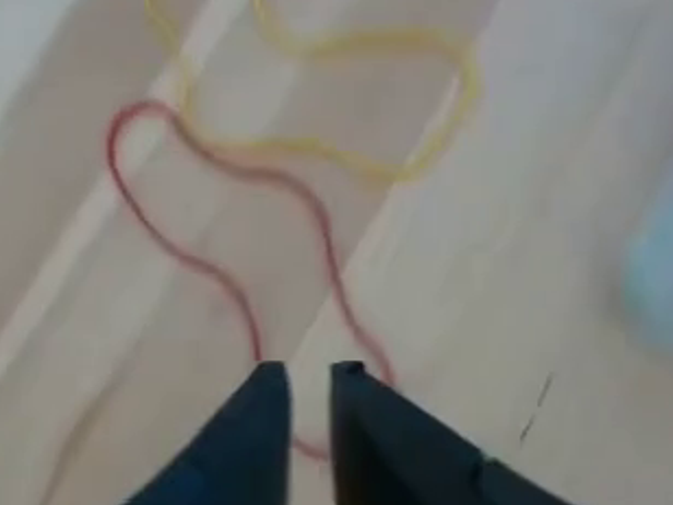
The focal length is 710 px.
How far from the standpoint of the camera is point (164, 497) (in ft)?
0.205

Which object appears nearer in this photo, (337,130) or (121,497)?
(121,497)

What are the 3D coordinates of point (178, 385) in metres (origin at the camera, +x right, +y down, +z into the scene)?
(-0.053, 0.045, 0.232)

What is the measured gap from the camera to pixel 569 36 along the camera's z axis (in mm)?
260

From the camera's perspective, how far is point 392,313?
0.781 feet

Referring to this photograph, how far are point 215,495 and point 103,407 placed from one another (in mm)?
182

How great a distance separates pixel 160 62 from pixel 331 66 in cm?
6.3

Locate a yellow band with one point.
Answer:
[320, 64]

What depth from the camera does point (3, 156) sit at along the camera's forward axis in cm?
25.0

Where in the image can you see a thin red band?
(226, 254)

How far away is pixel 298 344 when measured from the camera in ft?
0.773

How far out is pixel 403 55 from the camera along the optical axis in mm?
259

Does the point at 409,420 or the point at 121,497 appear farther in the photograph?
the point at 121,497

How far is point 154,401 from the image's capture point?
0.231 m

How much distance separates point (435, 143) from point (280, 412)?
0.179 meters

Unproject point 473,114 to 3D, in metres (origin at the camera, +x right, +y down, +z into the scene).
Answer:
(0.045, -0.047, 0.254)

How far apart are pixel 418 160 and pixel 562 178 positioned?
4.7cm

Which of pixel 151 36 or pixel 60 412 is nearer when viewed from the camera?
pixel 60 412

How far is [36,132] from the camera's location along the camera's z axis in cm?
25.2
